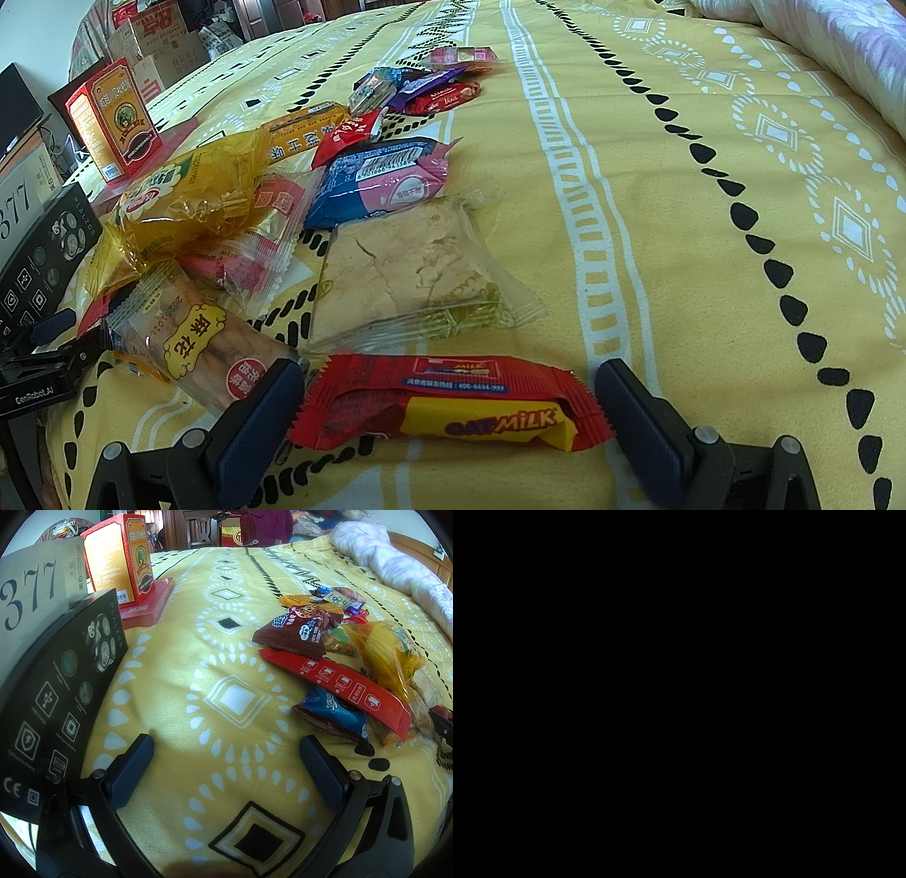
lens-to-spot at (139,755) distance ... 0.078 meters
the long red packet located at (339,682) range from camera ... 0.096 meters
the flat red box located at (150,603) or the blue packet located at (331,714) farther away ... the flat red box
distance camera to the brown packet located at (297,630) ... 0.126 meters
the spot at (288,692) range from camera ... 0.120 meters
distant one of the spot at (103,642), the spot at (310,724) ... the spot at (103,642)
distance between the flat red box located at (150,603) and the long red packet located at (339,682) ... 0.235 meters
the spot at (354,604) camera range ... 0.226 meters
